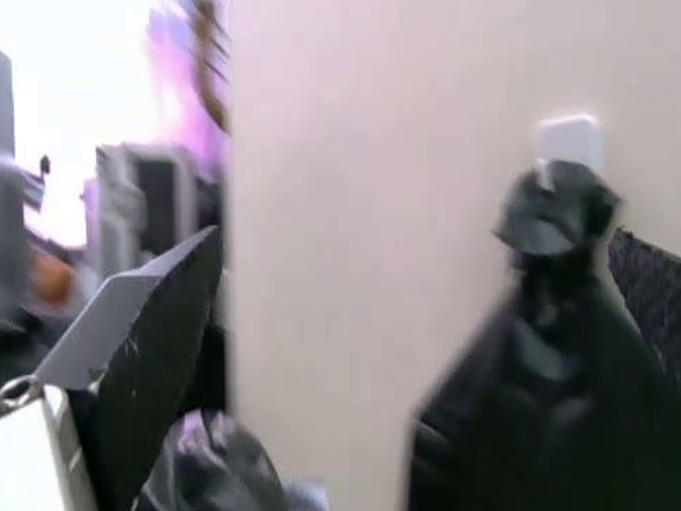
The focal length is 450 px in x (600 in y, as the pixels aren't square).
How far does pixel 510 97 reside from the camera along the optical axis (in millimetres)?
375

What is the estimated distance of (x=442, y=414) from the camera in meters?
0.43

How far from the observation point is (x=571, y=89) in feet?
1.09

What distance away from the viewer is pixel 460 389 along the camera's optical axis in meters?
0.41

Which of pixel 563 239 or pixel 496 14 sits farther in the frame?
pixel 496 14

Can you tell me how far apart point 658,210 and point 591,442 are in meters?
0.13

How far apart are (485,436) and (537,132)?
19.6 centimetres

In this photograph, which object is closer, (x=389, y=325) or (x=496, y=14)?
(x=496, y=14)

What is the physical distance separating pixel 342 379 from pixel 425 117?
0.26 m

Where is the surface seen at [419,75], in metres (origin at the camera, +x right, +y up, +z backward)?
(0.081, 0.139, -0.456)

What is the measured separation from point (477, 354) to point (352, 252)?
0.20m

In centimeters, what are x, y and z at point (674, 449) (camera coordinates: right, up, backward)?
(21.1, -9.2, -27.4)

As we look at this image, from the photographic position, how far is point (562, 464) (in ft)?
1.07

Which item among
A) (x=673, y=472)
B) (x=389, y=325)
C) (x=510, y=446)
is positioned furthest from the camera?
(x=389, y=325)

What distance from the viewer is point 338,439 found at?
576 mm

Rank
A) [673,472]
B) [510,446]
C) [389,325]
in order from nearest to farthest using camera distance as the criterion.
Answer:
[673,472]
[510,446]
[389,325]

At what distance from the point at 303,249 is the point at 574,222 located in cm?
39.6

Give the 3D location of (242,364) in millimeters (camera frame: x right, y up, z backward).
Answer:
(-166, -138, -782)

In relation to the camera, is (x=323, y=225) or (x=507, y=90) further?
(x=323, y=225)

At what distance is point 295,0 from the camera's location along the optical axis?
0.63m

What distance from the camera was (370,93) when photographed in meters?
0.52

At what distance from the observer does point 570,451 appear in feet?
1.06

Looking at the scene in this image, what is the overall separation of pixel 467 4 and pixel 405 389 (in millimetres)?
297
